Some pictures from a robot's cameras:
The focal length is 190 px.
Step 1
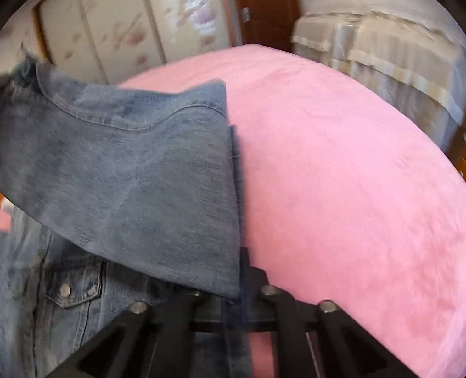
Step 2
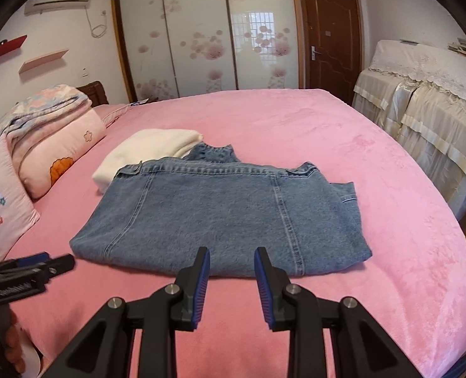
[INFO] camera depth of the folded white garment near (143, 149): 52.2 cm.
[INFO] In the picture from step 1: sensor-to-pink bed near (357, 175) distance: 17.2 cm.
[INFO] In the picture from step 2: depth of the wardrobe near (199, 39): 164.1 cm.
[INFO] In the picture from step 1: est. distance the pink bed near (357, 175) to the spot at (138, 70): 222.5 cm.
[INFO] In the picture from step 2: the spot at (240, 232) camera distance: 31.8 cm.
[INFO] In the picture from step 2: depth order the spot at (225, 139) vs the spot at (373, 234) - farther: The spot at (225, 139).
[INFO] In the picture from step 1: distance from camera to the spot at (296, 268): 12.5 cm.
